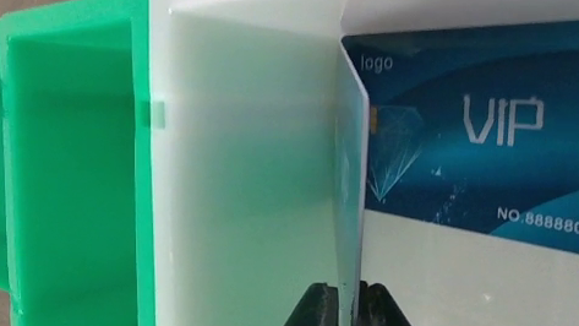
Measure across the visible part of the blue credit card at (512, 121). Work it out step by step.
Real span ≈ 5.3 cm
Endpoints: (512, 26), (512, 238)
Apparent span = 238 - 26 = 212 px
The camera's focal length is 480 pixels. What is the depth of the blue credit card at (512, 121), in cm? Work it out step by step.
Depth = focal length × real span / apparent span = 480 × 5.3 / 212 = 12.0 cm
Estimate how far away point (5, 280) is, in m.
0.302
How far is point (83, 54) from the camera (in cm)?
21.1
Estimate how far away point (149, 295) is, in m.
0.129
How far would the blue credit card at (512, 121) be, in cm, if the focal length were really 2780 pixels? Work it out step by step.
Depth = focal length × real span / apparent span = 2780 × 5.3 / 212 = 69.5 cm
